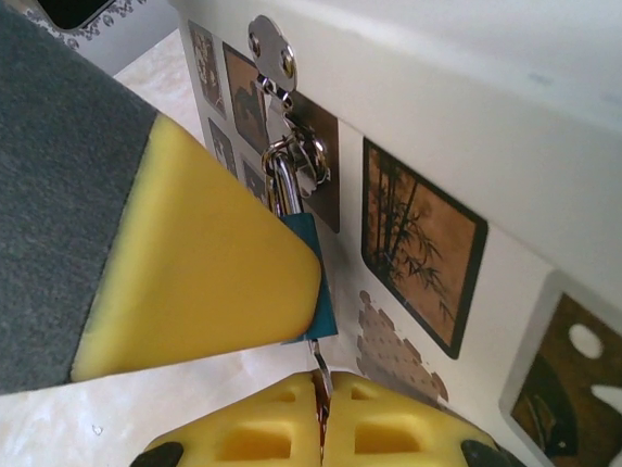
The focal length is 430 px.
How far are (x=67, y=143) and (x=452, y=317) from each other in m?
0.06

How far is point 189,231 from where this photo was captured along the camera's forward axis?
56 mm

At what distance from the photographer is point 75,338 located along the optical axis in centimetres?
4.9

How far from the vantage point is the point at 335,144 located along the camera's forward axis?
80 mm

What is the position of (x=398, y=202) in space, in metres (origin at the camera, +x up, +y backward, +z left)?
(0.005, -0.068, -0.014)

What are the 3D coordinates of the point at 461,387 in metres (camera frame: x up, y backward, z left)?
(-0.026, -0.070, -0.025)

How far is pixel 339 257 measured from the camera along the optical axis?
3.84 inches

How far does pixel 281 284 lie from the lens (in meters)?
0.07

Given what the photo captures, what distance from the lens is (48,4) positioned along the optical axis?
10.8 centimetres

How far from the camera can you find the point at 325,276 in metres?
0.08

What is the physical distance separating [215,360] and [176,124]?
0.542ft

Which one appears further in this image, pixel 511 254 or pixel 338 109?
pixel 338 109

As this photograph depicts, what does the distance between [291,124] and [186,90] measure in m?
0.38

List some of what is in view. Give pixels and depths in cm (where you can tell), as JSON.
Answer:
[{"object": "key", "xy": [321, 366]}, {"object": "padlock", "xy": [322, 306], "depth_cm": 8.5}]

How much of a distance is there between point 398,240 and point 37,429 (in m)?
0.23

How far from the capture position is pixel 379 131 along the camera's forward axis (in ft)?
0.21

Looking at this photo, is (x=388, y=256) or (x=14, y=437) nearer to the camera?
(x=388, y=256)

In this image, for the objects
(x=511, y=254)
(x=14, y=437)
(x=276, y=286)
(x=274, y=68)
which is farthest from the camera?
(x=14, y=437)
